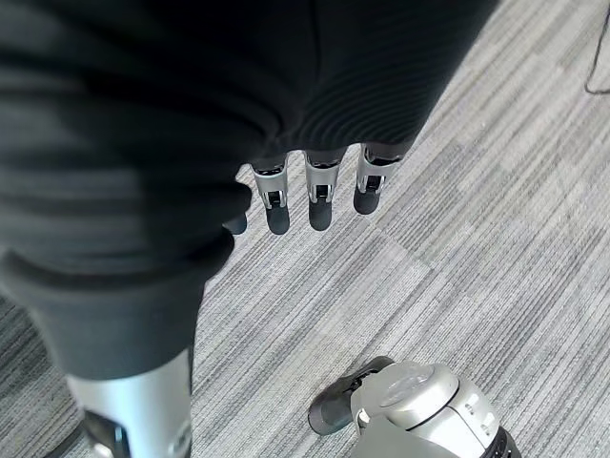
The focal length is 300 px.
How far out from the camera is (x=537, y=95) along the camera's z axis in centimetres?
69.7

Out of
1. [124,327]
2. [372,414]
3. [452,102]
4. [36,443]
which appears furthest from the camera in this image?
[452,102]

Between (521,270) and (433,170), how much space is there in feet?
0.874

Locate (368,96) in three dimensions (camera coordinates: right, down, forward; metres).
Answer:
(0.019, -0.035, 0.073)

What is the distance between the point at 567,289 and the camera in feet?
1.972

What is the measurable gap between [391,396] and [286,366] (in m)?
0.304

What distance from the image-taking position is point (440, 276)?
59.5 cm

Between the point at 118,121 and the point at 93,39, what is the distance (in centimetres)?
1.3

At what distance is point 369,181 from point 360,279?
443 millimetres

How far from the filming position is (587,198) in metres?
0.633

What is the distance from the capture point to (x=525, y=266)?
0.603 m

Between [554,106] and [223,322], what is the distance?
881 millimetres

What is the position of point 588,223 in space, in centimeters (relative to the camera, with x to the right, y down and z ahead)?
(61.8, -4.2, 62.0)

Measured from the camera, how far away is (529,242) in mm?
615

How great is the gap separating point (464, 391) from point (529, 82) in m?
0.793

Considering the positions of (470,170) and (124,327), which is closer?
(124,327)

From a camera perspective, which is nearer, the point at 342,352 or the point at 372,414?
the point at 372,414

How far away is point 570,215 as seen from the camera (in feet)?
2.050

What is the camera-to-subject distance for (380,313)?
22.63 inches

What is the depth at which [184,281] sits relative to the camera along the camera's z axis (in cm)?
6.2

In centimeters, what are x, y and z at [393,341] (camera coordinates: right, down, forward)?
(19.2, 18.2, 56.5)

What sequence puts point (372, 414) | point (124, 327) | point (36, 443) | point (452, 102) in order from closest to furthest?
point (124, 327)
point (372, 414)
point (36, 443)
point (452, 102)

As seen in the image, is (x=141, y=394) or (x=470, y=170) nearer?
(x=141, y=394)
